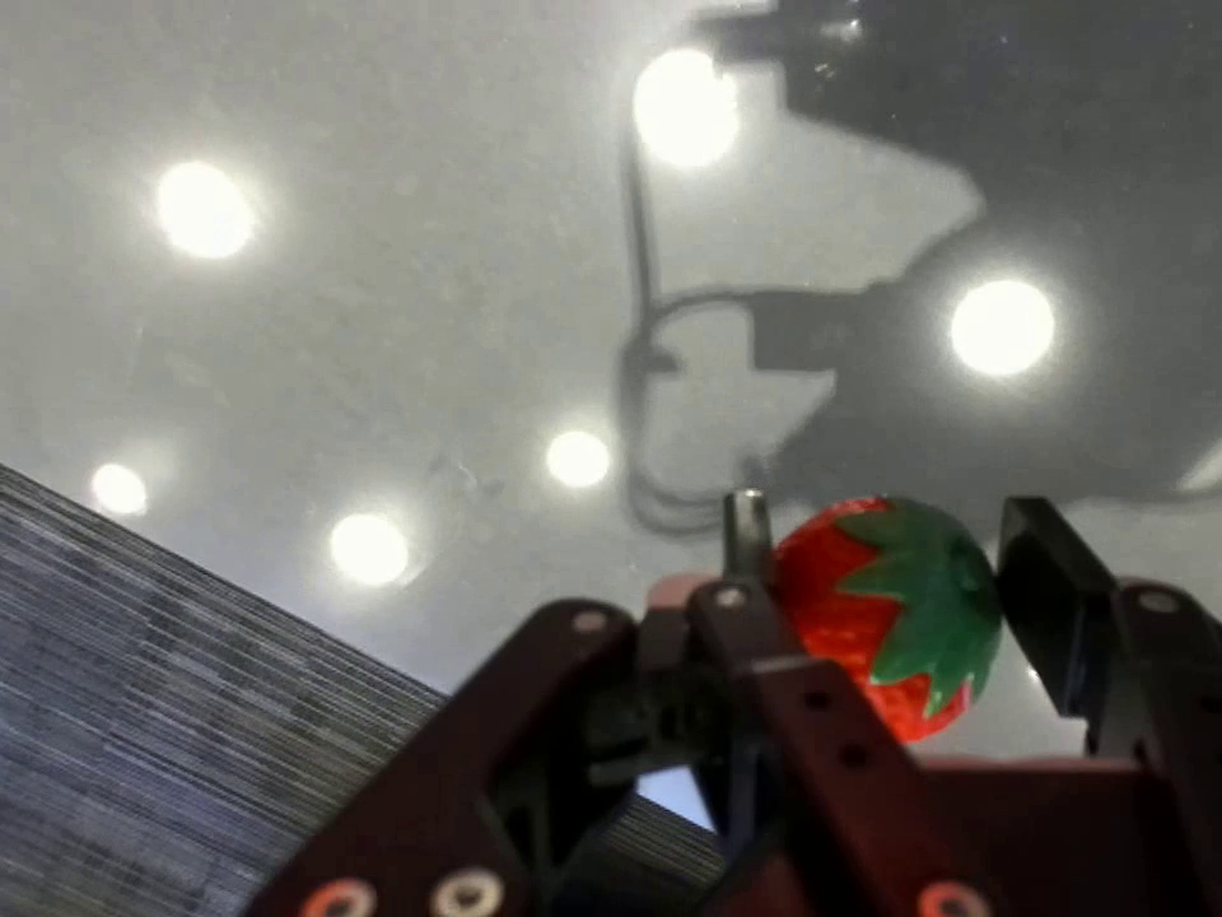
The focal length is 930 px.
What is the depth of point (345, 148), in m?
0.340
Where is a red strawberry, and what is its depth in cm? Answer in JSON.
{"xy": [892, 619], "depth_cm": 15.1}
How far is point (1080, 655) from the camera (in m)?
0.135
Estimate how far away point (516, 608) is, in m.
0.437
